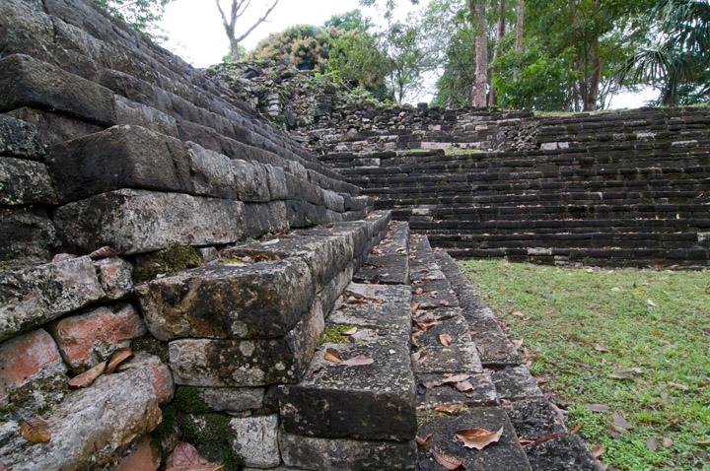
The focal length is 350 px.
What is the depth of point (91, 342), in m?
1.105
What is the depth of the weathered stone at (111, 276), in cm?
117.8
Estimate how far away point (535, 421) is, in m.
1.725
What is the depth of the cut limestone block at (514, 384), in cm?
202.4
